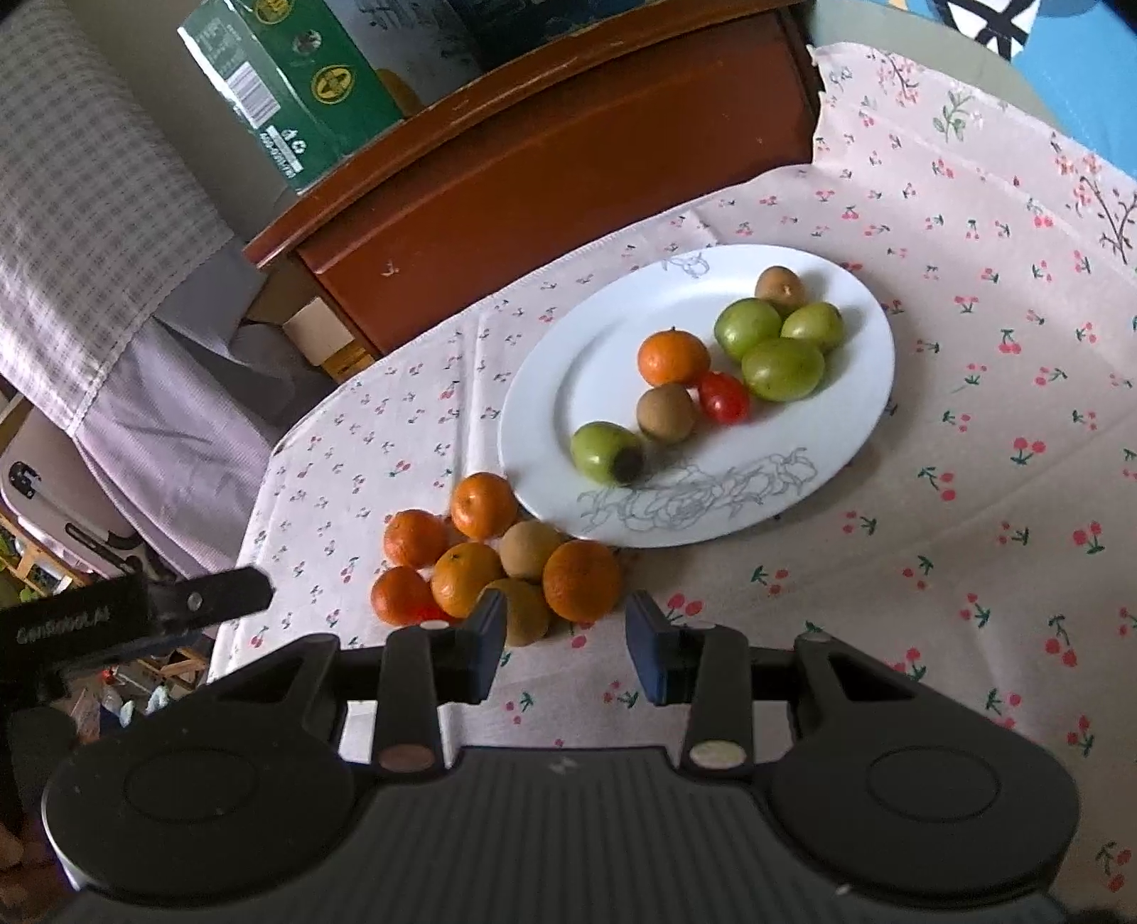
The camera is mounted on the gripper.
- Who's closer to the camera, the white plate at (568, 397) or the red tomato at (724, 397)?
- Of the white plate at (568, 397) and the red tomato at (724, 397), the one in front from the camera's view is the red tomato.
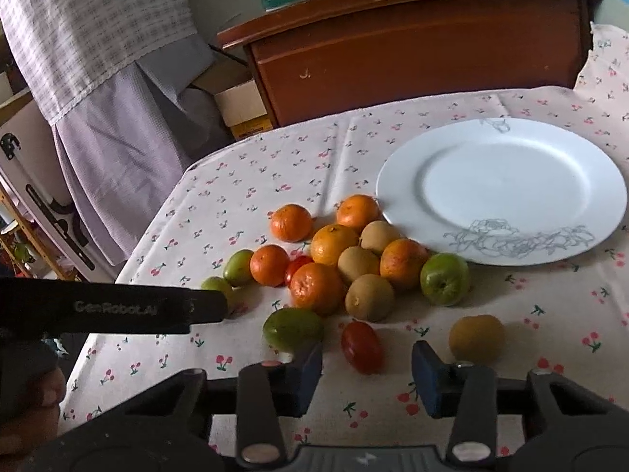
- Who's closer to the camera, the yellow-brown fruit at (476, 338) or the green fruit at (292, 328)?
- Of the yellow-brown fruit at (476, 338) and the green fruit at (292, 328), the one in front from the camera's view is the yellow-brown fruit.
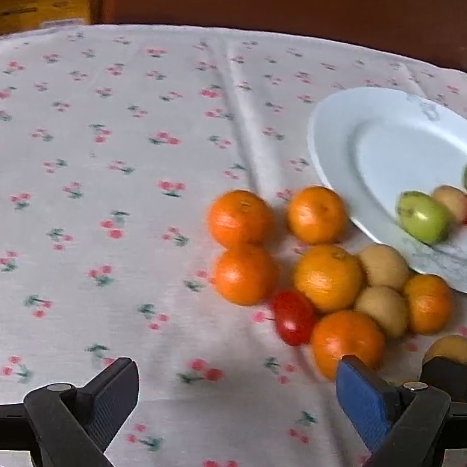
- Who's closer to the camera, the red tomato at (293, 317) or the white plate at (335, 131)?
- Of the red tomato at (293, 317) and the white plate at (335, 131), the one in front from the camera's view is the red tomato.
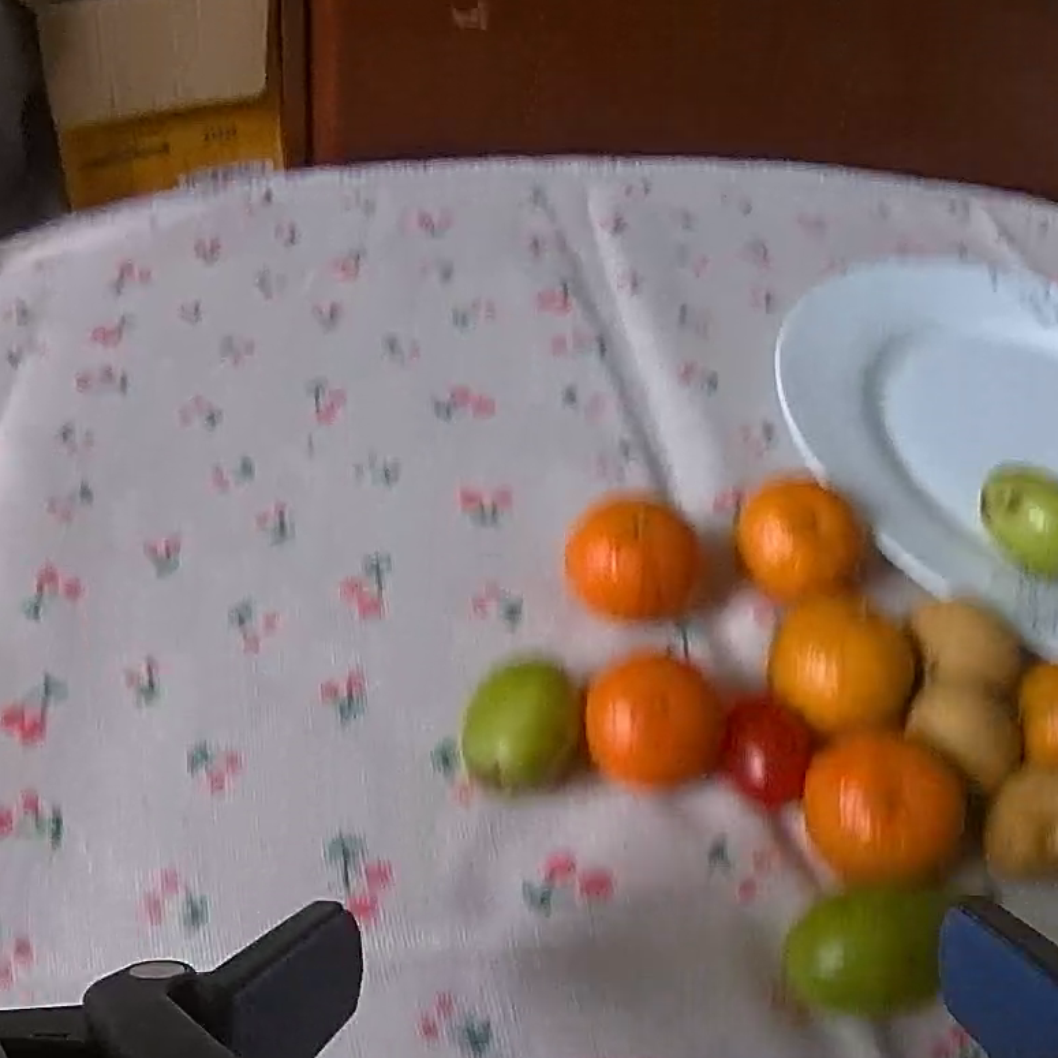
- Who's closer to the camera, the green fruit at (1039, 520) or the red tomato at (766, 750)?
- Of the green fruit at (1039, 520) and the red tomato at (766, 750), the one in front from the camera's view is the red tomato.
